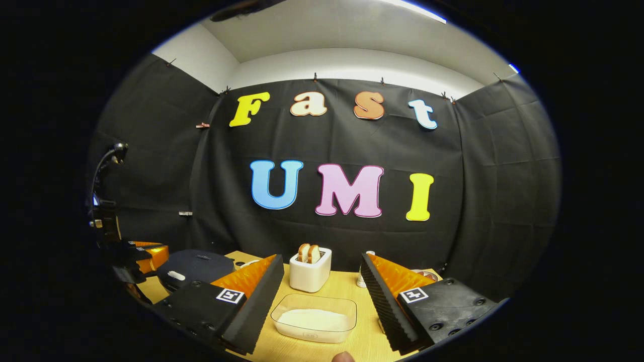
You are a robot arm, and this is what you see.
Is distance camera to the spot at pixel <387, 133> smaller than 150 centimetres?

yes

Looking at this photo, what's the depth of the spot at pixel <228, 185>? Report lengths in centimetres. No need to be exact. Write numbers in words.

eighty-five centimetres

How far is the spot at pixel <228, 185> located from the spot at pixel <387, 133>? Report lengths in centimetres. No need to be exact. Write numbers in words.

one hundred two centimetres

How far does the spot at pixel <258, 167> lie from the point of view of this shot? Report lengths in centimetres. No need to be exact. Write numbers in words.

eighty-nine centimetres

